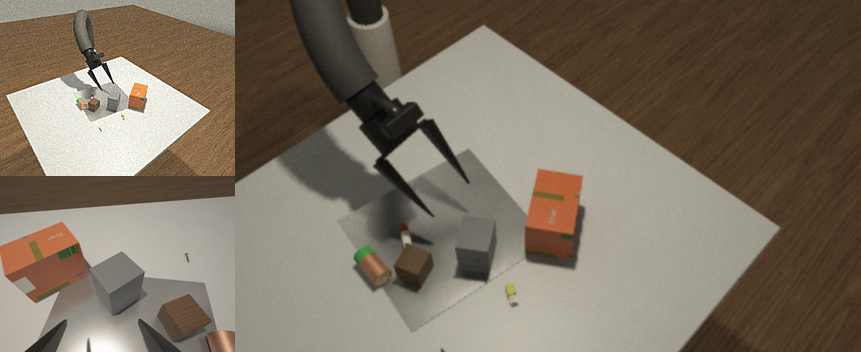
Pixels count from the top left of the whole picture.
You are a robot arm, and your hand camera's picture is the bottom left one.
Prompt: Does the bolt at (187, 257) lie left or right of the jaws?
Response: right

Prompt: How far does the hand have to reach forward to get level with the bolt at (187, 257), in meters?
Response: 0.147 m

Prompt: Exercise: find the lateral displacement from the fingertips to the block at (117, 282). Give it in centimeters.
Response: right by 2.0 cm

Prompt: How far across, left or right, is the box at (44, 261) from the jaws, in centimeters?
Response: left by 9.1 cm

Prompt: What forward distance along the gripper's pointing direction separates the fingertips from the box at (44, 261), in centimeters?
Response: 7.2 cm

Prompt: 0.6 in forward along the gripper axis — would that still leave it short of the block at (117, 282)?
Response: yes

